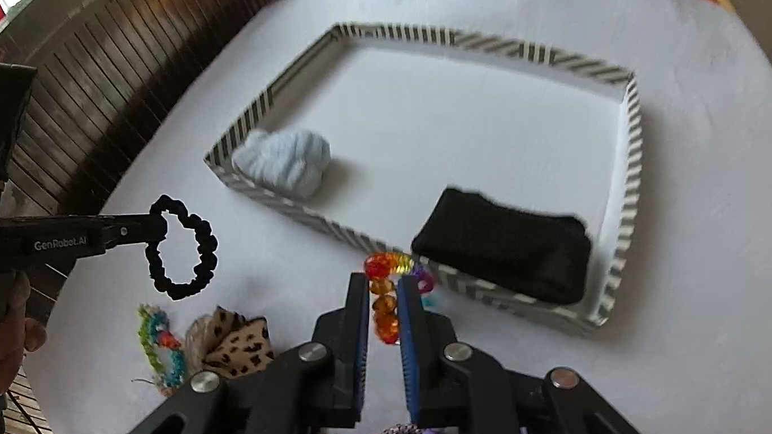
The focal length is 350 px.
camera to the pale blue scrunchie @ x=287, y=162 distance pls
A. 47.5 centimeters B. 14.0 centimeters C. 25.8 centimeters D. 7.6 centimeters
C.
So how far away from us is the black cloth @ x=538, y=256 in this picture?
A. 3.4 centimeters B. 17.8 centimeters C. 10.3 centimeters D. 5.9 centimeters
B.
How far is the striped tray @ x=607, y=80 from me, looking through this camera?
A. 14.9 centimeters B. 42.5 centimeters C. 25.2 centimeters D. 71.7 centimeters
C.
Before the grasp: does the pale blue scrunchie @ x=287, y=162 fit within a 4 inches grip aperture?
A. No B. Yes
B.
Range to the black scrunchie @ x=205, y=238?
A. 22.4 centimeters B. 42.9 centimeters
A.
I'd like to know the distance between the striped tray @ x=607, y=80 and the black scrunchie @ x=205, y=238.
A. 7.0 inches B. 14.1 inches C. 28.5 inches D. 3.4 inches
B.
